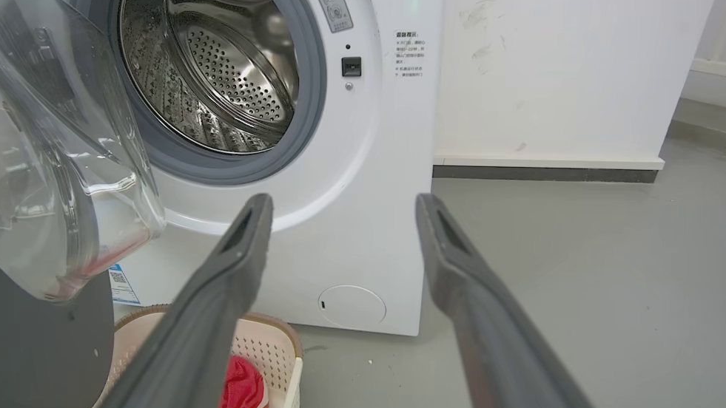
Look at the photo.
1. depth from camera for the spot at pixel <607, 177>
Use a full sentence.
In camera coordinates, the spot at pixel <607, 177> has a depth of 107.7cm.
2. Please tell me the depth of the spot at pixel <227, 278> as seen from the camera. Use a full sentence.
The spot at pixel <227, 278> appears at a camera distance of 8.0cm.
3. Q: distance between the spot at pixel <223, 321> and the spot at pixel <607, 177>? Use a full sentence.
Taking depth into account, the spot at pixel <223, 321> and the spot at pixel <607, 177> are 123.9cm apart.
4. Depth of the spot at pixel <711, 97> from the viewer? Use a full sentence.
From where the picture was taken, the spot at pixel <711, 97> is about 133.9cm away.
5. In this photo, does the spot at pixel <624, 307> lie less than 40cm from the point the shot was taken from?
no
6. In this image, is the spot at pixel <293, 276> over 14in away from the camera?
yes
